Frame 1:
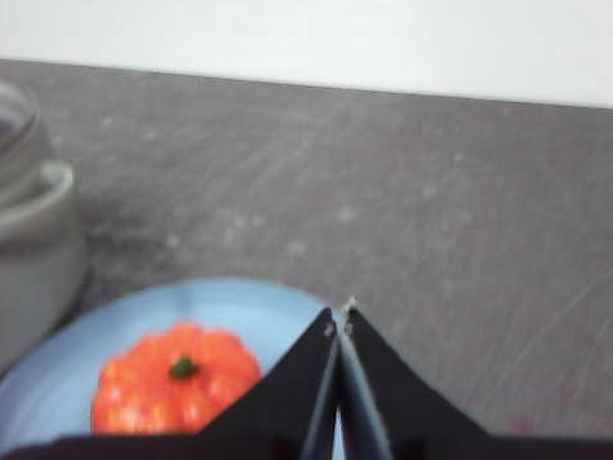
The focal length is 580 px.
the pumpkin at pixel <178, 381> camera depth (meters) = 0.27
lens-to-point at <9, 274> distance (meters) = 0.31
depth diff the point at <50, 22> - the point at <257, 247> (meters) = 0.45
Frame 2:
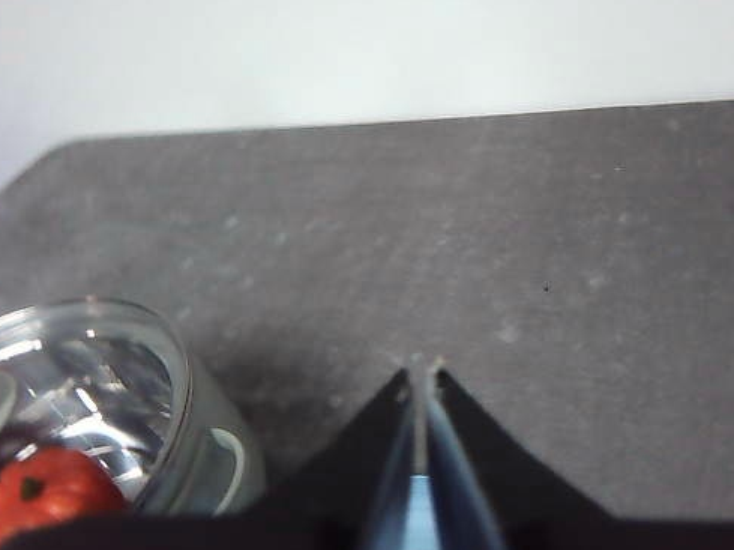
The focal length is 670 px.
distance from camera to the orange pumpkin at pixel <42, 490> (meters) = 0.41
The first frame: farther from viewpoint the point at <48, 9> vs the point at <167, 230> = point at <48, 9>
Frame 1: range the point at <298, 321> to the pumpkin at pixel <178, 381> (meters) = 0.11
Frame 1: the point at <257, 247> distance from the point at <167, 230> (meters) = 0.08
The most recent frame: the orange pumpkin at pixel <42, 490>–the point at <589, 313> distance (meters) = 0.39
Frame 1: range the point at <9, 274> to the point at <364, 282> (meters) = 0.22
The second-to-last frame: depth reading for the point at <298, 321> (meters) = 0.37
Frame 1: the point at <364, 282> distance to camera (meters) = 0.42
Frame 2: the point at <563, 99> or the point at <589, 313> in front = point at <589, 313>
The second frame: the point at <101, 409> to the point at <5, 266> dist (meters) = 0.41
